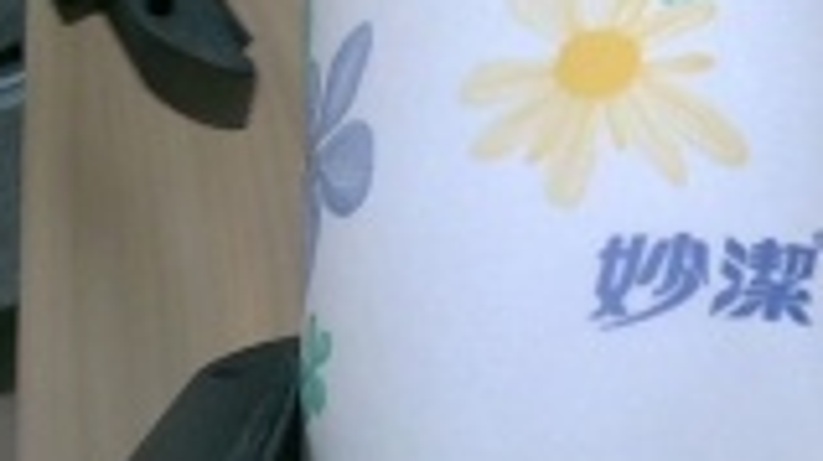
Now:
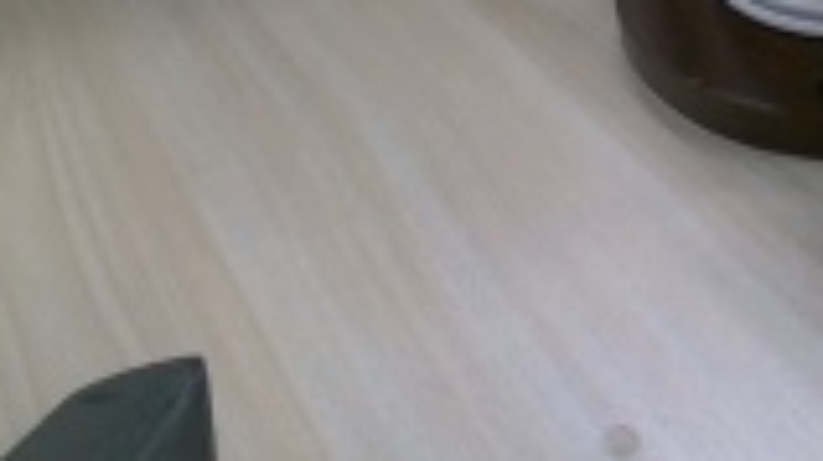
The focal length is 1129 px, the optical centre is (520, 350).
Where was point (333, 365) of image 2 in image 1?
hidden
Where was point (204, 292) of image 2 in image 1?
hidden
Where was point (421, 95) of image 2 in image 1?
hidden
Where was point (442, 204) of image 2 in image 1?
out of view
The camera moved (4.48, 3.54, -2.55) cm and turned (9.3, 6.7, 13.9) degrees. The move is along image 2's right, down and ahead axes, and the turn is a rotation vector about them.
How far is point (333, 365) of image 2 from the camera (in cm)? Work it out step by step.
Match in image 1: hidden, so can't triangulate
Depth by eye ≈ 21.2 cm
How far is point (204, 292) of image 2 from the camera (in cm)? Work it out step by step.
Match in image 1: hidden, so can't triangulate
Depth by eye ≈ 23.2 cm
